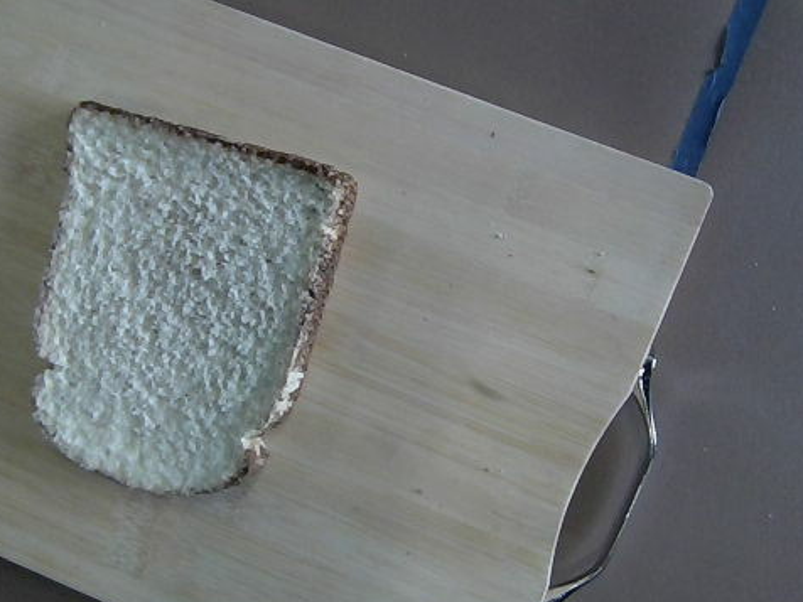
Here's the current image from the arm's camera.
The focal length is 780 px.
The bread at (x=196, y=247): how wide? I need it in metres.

approx. 0.110 m

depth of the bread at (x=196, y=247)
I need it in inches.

approx. 12.1 in

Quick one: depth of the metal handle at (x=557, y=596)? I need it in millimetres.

approx. 315 mm

